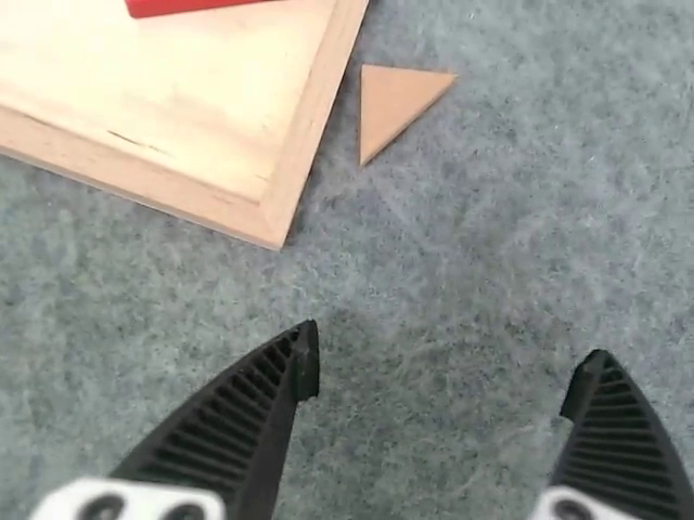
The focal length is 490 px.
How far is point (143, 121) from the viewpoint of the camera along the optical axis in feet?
0.486

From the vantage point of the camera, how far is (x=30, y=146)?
13.3 centimetres

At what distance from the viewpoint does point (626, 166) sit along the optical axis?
200 mm

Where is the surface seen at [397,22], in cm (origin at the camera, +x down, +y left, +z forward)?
(-8.8, -1.4, 18.1)

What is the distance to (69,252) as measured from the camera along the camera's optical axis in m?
0.141

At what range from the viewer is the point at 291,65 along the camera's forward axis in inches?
6.47

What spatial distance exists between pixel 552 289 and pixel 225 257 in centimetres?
11.8

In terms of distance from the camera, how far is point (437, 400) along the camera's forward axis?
6.45 inches

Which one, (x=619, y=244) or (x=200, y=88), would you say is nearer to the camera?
(x=200, y=88)

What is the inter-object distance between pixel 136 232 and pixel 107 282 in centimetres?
1.6

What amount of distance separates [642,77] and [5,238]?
24.2 cm

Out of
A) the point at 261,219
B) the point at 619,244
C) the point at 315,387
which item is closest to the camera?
the point at 315,387

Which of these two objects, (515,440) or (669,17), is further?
(669,17)

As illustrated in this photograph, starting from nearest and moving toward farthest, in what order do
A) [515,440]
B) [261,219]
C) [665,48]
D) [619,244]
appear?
1. [261,219]
2. [515,440]
3. [619,244]
4. [665,48]

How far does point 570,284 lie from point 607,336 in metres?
0.025

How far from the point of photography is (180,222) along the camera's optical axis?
0.150m

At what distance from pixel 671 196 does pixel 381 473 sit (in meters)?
0.162

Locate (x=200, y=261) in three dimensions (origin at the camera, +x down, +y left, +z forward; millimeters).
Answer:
(0, 49, 150)

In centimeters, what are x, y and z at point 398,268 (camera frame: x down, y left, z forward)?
(0.3, -1.4, 16.8)

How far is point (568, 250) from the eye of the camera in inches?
7.36

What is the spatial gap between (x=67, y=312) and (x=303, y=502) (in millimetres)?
88

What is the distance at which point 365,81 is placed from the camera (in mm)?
168

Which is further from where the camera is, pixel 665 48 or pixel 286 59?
pixel 665 48
